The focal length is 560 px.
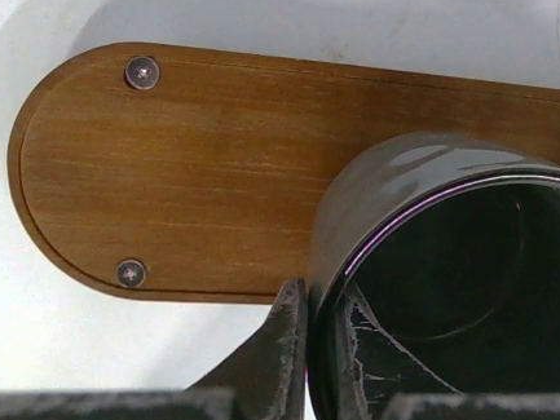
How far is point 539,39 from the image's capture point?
0.800ft

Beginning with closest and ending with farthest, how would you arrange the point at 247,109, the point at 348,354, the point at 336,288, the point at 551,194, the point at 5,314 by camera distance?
1. the point at 348,354
2. the point at 336,288
3. the point at 551,194
4. the point at 247,109
5. the point at 5,314

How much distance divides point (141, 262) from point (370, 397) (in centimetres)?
16.8

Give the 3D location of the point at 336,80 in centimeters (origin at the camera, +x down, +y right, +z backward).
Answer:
(-5.0, 2.2, -21.6)

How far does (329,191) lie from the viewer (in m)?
0.216

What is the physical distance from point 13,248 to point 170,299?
0.075m

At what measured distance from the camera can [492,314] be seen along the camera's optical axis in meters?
0.186

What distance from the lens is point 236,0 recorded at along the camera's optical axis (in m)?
0.232

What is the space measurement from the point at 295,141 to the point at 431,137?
0.054 metres

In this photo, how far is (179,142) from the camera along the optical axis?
0.713ft

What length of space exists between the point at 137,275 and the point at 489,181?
15.6 cm

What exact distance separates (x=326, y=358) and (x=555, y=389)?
0.256 ft

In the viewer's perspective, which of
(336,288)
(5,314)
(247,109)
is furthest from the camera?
(5,314)

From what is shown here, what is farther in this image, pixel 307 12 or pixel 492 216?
pixel 307 12

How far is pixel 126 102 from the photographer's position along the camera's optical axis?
21.2 centimetres

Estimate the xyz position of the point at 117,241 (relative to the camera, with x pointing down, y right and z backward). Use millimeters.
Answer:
(12, -63, -225)

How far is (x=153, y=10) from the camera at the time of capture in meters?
0.231

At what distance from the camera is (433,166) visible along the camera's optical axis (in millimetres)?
135

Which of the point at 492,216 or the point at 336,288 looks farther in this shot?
the point at 492,216

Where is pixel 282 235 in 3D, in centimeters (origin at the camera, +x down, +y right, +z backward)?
(1.1, 0.2, -22.9)

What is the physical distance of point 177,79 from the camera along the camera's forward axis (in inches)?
8.33

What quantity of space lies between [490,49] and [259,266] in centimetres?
14.1

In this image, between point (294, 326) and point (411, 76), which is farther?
point (411, 76)
